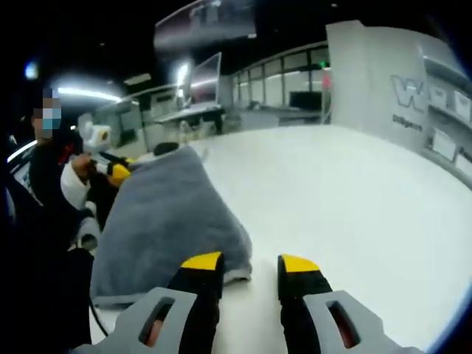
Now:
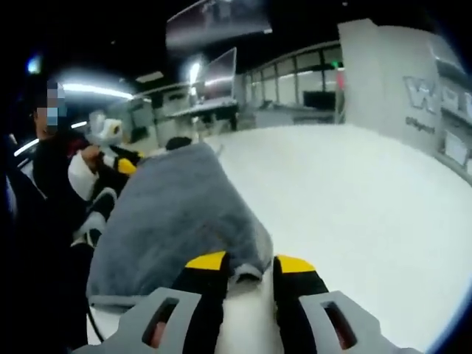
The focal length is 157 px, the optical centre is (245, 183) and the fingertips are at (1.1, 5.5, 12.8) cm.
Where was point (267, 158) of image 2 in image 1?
[249, 161]
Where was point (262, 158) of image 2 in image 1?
[244, 161]
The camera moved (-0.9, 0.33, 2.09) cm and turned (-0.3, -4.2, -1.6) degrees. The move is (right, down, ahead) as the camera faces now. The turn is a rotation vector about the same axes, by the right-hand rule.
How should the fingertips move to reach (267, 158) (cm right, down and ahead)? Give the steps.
In image 1: (249, 161)
Lens distortion: small
With the camera's turn undone = (249, 161) rotated by (0.3, 4.2, 1.6) degrees = (261, 160)
Shift in x = 261 - 267 = -6 px, too small to triangulate
Depth by eye ≈ 34.8 cm
Right of the camera = (x - centre x) × depth / focal length = (267 - 245) × 34.8 / 157 = 4.9 cm
Down from the camera = (y - centre y) × depth / focal length = (158 - 183) × 34.8 / 157 = -5.5 cm
Offset = (right, down, depth) - fingertips = (4.9, -5.5, 34.8) - (1.1, 5.5, 12.8) = (3.8, -11.0, 22.0) cm
Between the fingers? no
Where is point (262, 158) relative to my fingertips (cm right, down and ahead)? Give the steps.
In image 1: (244, 161)
Lens distortion: small
With the camera's turn undone = (244, 161) rotated by (0.3, 4.2, 1.6) degrees = (256, 160)
Shift in x = 256 - 262 = -6 px, too small to triangulate
Depth by eye ≈ 35.4 cm
Right of the camera ≈ 3.8 cm
Down from the camera ≈ -5.9 cm
Offset = (right, down, depth) - fingertips = (3.8, -5.9, 35.4) - (1.1, 5.5, 12.8) = (2.7, -11.4, 22.6) cm
Between the fingers? no
